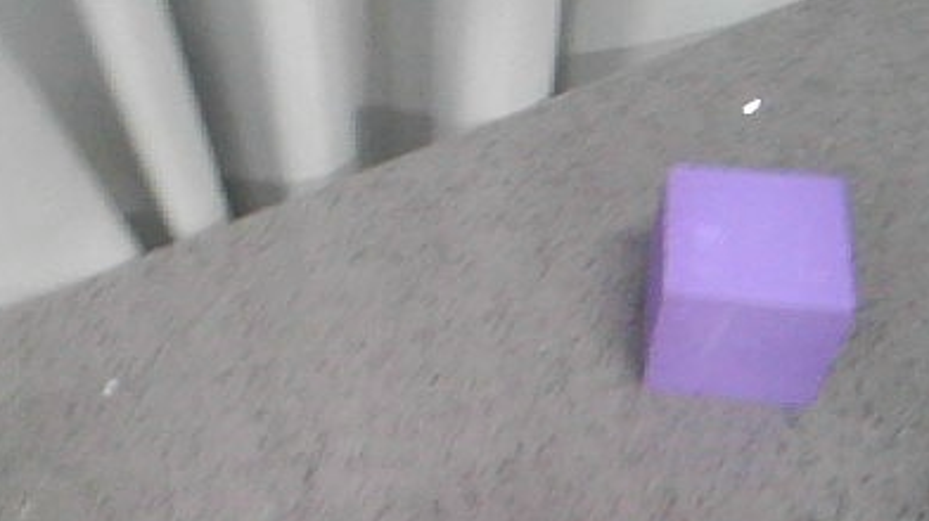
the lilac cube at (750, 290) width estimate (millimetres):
63
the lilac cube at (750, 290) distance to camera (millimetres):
378
